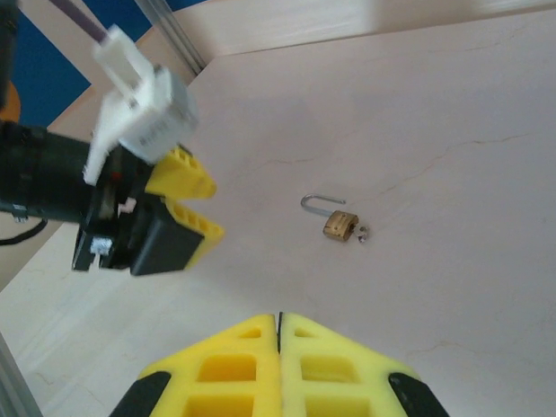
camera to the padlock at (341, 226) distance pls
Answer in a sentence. The image puts the padlock at (341, 226) at a depth of 360 mm.
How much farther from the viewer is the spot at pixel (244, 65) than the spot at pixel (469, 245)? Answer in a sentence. The spot at pixel (244, 65) is farther from the camera than the spot at pixel (469, 245) by 454 mm.
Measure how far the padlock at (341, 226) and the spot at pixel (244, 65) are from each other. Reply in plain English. Straight-line distance, the padlock at (341, 226) to the spot at pixel (244, 65): 531 mm.
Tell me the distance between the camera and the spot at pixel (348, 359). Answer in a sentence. The distance between the camera and the spot at pixel (348, 359) comes out to 70 mm.
